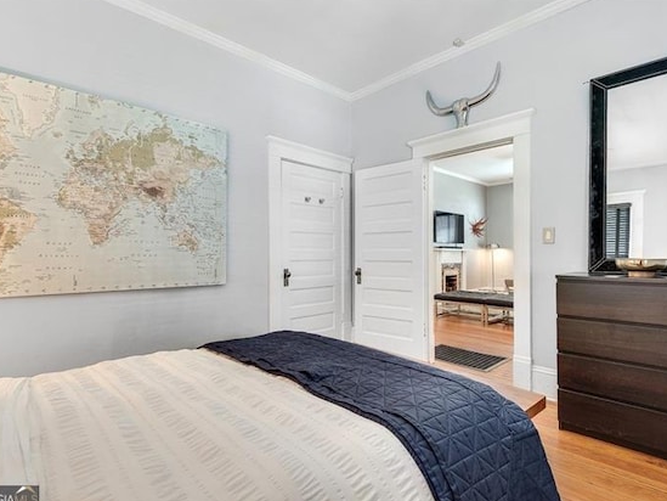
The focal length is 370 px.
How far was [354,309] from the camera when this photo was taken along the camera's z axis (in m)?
4.03

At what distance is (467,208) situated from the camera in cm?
760

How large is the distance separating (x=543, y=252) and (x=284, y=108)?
8.45 ft

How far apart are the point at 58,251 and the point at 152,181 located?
28.2 inches

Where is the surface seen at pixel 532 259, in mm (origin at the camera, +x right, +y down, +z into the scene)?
(1501, 69, 2708)

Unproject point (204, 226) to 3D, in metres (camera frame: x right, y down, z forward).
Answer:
(-0.99, -0.18, 2.94)

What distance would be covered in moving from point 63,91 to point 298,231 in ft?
6.53

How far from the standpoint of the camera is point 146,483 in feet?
2.56

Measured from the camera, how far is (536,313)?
269 centimetres

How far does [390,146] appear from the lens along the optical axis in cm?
375

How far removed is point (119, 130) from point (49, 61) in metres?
0.51

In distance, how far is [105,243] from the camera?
2.48 m

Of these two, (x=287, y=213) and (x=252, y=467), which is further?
(x=287, y=213)

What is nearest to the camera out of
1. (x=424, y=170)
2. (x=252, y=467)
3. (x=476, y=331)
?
(x=252, y=467)

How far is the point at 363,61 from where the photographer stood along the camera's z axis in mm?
3390

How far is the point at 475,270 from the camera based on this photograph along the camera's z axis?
7728 millimetres

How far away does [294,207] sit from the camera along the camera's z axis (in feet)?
11.8

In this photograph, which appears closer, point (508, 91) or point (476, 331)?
point (508, 91)

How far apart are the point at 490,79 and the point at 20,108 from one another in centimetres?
321

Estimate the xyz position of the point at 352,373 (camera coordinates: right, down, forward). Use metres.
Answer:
(0.08, 0.48, 1.43)

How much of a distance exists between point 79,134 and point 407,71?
108 inches

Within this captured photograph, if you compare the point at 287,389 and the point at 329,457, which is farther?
the point at 287,389

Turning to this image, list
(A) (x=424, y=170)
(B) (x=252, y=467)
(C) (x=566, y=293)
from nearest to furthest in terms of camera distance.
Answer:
(B) (x=252, y=467) < (C) (x=566, y=293) < (A) (x=424, y=170)
